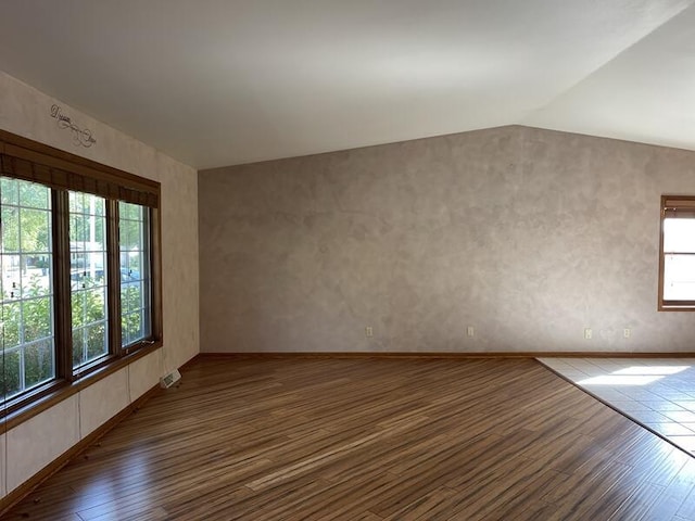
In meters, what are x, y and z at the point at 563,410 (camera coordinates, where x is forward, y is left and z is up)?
(4.43, -1.91, -1.33)

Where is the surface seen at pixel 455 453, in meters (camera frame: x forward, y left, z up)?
(3.53, -0.76, -1.36)

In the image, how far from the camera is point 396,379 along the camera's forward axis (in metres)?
5.54

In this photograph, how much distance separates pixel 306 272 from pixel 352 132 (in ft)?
6.45

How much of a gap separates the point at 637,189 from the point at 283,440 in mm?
5555

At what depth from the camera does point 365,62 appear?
10.8ft

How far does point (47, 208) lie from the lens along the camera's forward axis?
128 inches

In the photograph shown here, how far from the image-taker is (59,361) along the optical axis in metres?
3.38

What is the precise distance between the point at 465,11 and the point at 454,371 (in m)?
4.14

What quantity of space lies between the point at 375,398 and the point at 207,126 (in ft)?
9.66

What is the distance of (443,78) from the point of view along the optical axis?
393 centimetres

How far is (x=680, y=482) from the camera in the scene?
121 inches

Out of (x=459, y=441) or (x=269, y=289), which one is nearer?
(x=459, y=441)

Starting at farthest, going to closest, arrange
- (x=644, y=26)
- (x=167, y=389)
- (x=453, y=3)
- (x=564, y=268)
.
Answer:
(x=564, y=268), (x=167, y=389), (x=644, y=26), (x=453, y=3)

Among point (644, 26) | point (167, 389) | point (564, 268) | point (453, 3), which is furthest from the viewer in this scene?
point (564, 268)

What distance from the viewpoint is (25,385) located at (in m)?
3.08

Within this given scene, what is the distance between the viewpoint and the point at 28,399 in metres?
3.00

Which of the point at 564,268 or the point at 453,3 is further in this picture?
the point at 564,268

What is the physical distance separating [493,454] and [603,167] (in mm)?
4588

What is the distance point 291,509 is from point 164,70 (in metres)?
2.62

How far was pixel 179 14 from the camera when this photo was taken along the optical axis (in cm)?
227

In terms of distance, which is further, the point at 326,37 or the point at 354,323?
the point at 354,323

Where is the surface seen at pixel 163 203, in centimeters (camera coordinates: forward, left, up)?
(527, 194, 60)
